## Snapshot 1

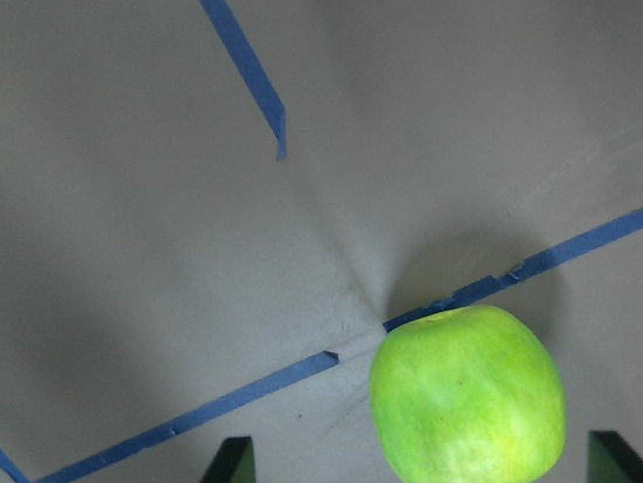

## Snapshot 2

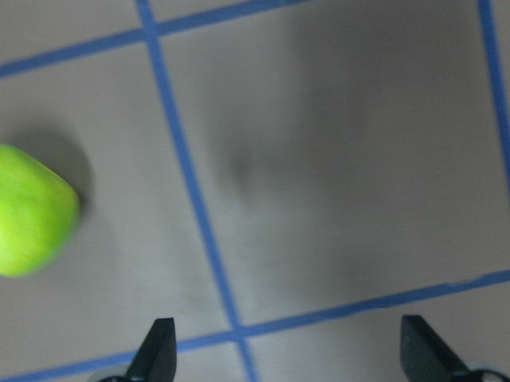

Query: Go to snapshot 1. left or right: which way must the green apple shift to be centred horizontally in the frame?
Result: left
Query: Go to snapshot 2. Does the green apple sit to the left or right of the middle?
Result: left
